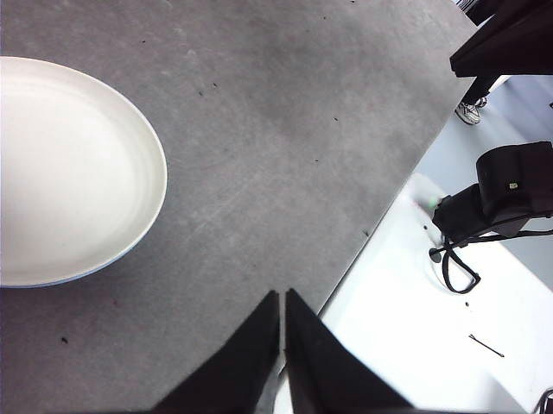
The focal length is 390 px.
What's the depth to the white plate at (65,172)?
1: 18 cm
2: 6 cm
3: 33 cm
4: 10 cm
3: 33 cm
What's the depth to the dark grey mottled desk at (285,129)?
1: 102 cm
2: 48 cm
2: 48 cm
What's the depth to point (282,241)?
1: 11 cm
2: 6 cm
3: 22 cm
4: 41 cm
4: 41 cm
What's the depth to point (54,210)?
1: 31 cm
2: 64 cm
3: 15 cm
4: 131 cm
1: 31 cm
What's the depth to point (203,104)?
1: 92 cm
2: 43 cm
2: 43 cm
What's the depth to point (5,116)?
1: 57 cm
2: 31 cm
2: 31 cm
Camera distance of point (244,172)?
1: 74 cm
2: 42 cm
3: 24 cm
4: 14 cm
2: 42 cm
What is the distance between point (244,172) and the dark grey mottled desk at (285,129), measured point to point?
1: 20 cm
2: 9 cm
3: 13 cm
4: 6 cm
2: 9 cm
